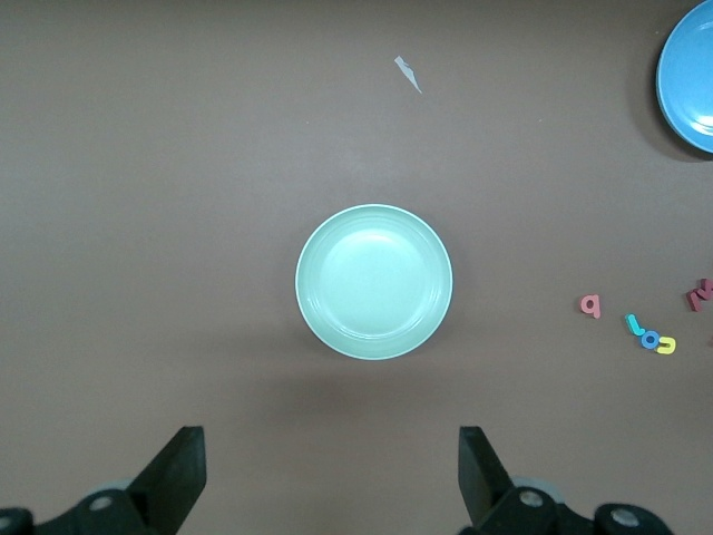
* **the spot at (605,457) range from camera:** 59.6 centimeters
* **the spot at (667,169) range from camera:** 56.6 centimeters
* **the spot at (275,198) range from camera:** 55.5 centimeters
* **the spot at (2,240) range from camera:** 54.9 centimeters
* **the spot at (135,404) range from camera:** 57.2 centimeters
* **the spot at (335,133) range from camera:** 55.1 centimeters
